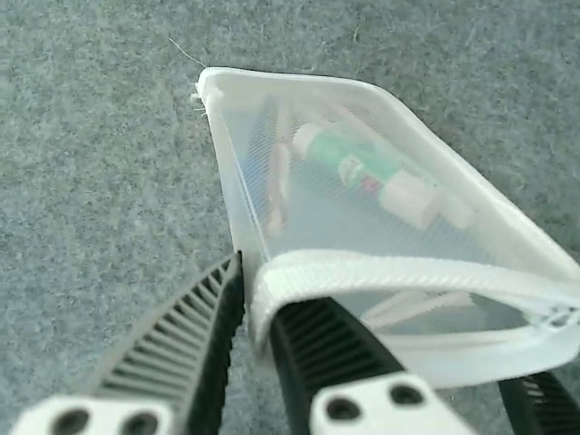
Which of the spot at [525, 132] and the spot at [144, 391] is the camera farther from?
The spot at [525, 132] is the farther one.
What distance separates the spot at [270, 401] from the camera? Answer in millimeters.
Maybe 261 mm.
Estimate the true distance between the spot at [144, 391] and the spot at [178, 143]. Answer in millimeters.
Close to 206 mm.
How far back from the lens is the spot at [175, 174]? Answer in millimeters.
Depth: 264 mm.
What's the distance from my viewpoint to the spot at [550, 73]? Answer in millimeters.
The depth is 277 mm.
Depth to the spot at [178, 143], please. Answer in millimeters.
Roughly 265 mm.
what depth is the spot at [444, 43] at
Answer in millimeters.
275 mm or so.
